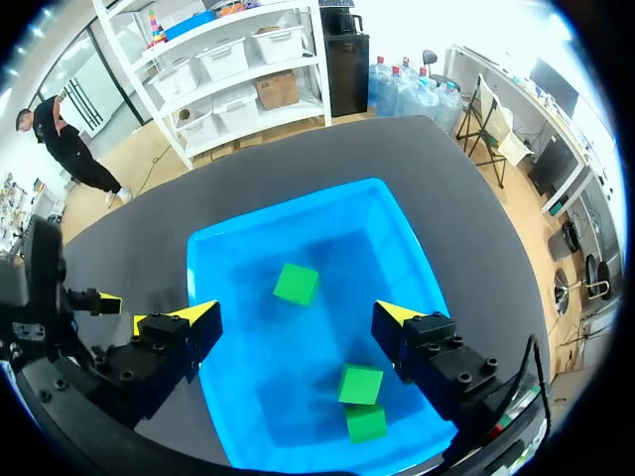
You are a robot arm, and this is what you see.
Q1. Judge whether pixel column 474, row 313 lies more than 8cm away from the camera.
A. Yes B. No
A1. A.

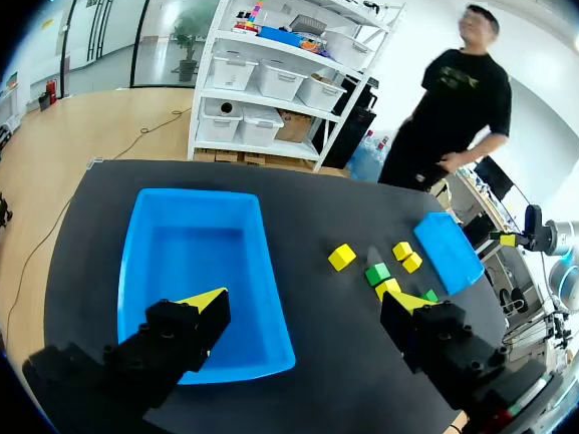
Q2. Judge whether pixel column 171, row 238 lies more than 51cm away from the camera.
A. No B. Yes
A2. A.

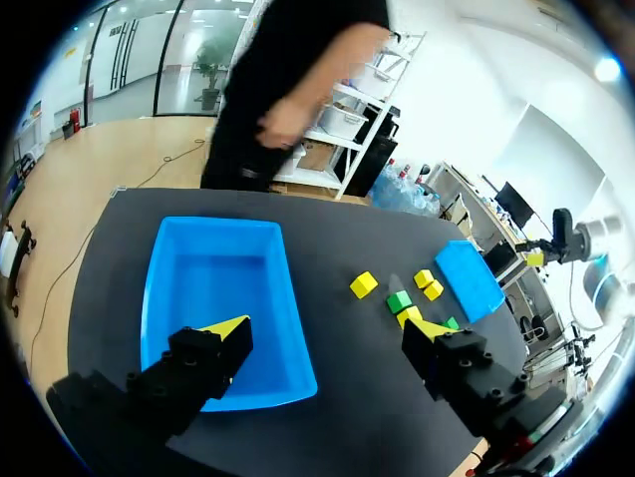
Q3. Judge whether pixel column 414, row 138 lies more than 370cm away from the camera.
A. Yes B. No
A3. B.

